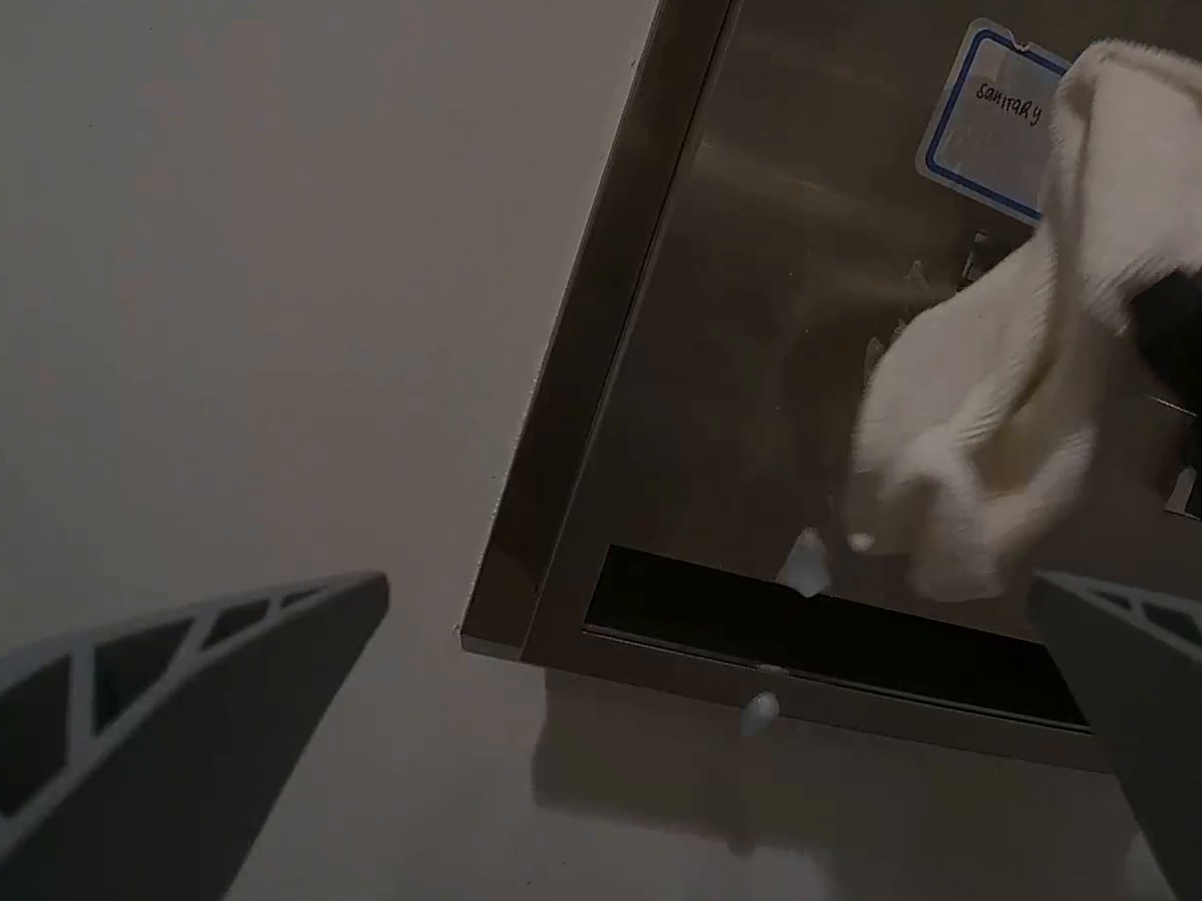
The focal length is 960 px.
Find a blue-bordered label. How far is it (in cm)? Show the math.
Pixel: (986, 140)
Edge pixels: (972, 199), (1035, 46)
Span in the image = sqrt((1035 - 972)**2 + (199 - 46)**2) = 165 px
True span ~ 5.8 cm
Distance from the camera = focal length * true span / span in the image = 960 * 5.8 / 165 = 33.7 cm
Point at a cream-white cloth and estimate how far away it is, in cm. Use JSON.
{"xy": [977, 414], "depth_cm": 29.8}
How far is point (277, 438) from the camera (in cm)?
39.4
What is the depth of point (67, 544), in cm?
38.9
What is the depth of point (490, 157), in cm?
38.7
